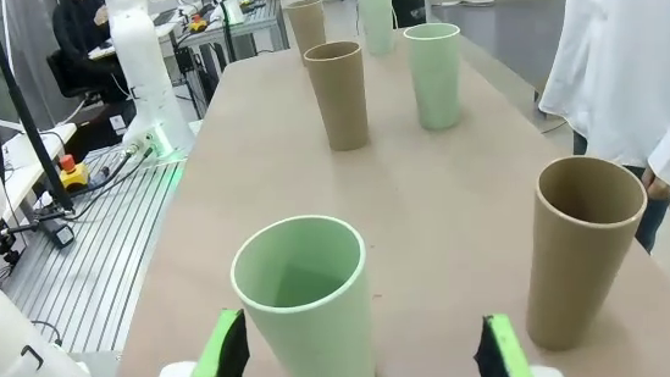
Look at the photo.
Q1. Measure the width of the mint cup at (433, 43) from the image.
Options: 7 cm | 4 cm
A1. 7 cm

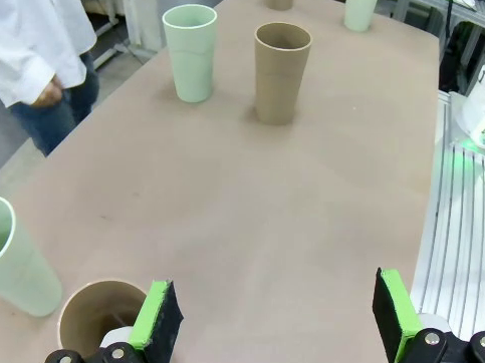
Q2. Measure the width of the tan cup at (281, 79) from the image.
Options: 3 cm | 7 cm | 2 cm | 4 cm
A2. 7 cm

